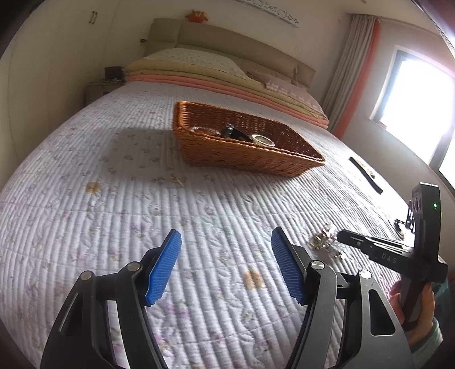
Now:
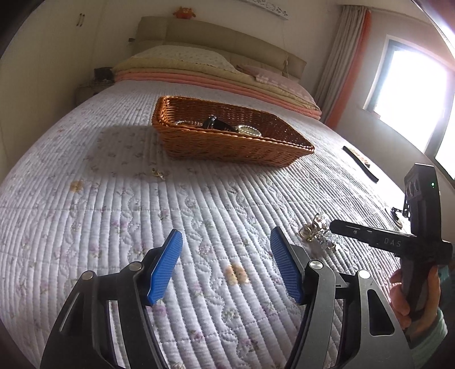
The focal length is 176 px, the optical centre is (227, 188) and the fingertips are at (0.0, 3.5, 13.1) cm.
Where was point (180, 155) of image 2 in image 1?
[196, 161]
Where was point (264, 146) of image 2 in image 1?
[279, 157]
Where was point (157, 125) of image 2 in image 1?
[178, 131]
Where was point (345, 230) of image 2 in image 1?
[351, 240]
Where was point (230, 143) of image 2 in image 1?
[246, 153]
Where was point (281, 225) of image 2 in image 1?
[293, 234]
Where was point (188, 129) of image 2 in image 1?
[209, 138]
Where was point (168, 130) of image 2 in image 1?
[189, 138]
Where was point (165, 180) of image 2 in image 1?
[183, 186]
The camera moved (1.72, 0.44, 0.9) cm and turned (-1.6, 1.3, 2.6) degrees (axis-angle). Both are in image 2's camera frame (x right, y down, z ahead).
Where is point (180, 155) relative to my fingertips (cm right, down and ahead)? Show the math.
Same point in image 1: (196, 161)
Lens distortion: too large to triangulate
Depth by eye ≈ 25.2 cm
Right of the camera ≈ -7.0 cm
Down from the camera ≈ -4.9 cm
From the fingertips = (right, down, depth) - fingertips = (-7.0, -4.9, 25.2) - (0.0, 3.5, 13.1) = (-7.0, -8.4, 12.1) cm
Is that point where the fingertips would close? no
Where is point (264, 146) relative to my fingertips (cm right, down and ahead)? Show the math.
Same point in image 1: (279, 157)
Lens distortion: small
Without the rotation = (279, 157) rotated by (1.6, -1.3, -2.6) degrees = (273, 150)
Disparity in x = 273 - 264 = 9 px, too small to triangulate
Depth by eye ≈ 25.1 cm
Right of the camera ≈ 5.5 cm
Down from the camera ≈ -6.2 cm
From the fingertips = (right, down, depth) - fingertips = (5.5, -6.2, 25.1) - (0.0, 3.5, 13.1) = (5.5, -9.7, 12.0) cm
Is that point where the fingertips would close? no
